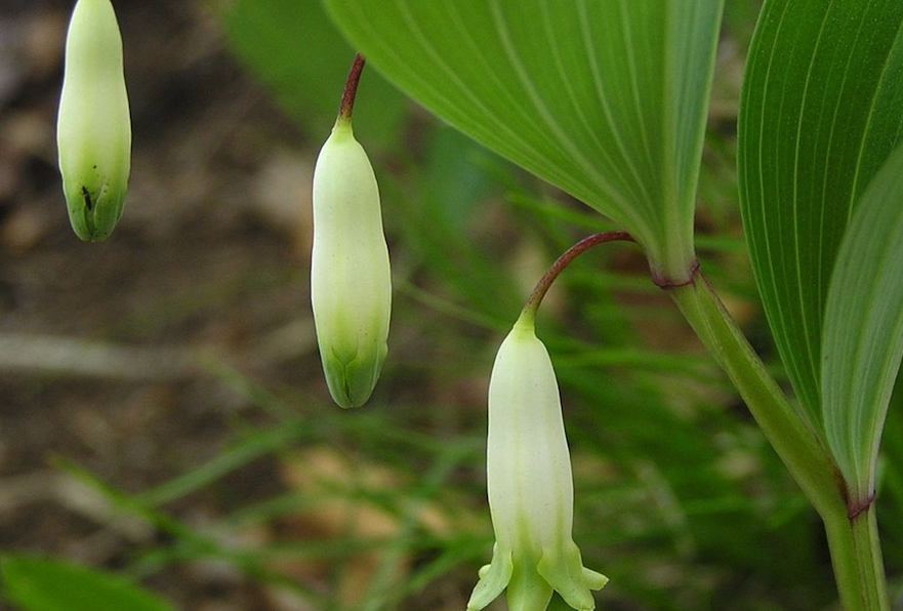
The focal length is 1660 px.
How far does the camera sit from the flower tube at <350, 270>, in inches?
4.5in
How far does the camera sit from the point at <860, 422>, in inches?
4.7in
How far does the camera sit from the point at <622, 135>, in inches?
4.4in
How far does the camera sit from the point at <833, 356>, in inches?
4.7in
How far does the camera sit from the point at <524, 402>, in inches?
4.5in
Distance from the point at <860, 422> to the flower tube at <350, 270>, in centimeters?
3.8cm
